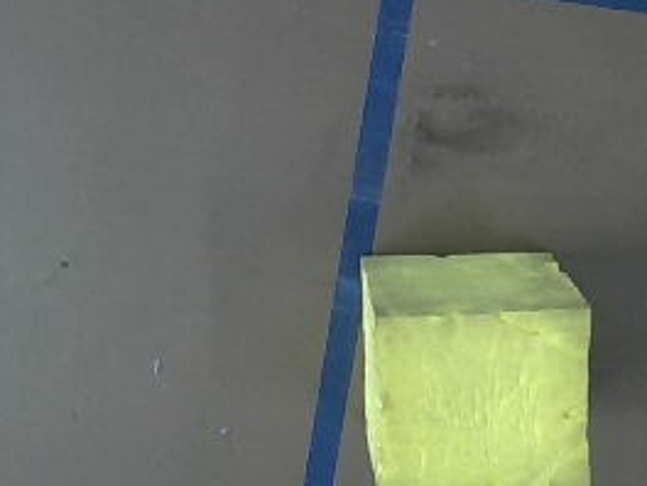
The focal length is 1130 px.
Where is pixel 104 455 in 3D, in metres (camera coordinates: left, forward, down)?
(0.075, 0.388, 0.072)

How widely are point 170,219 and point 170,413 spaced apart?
0.222 feet

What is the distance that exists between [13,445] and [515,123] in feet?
0.655

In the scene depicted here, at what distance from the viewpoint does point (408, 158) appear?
0.360 m

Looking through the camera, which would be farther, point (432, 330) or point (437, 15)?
point (437, 15)

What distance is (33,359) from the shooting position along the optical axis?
1.243ft

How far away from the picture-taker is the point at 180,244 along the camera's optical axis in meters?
0.368

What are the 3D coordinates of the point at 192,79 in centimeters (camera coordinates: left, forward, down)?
(4.1, 35.4, -5.1)

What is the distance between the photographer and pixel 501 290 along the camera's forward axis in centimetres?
33.0

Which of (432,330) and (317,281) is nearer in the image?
(432,330)

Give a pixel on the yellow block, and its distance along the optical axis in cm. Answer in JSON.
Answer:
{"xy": [471, 379], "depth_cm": 31.6}

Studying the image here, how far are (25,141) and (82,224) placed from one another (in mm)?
31

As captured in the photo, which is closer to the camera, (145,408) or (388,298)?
(388,298)

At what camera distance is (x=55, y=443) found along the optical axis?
0.387 m

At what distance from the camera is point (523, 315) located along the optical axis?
1.018 ft

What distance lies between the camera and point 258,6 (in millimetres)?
348

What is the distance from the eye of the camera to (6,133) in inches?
14.13

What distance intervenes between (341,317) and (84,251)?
0.283 ft
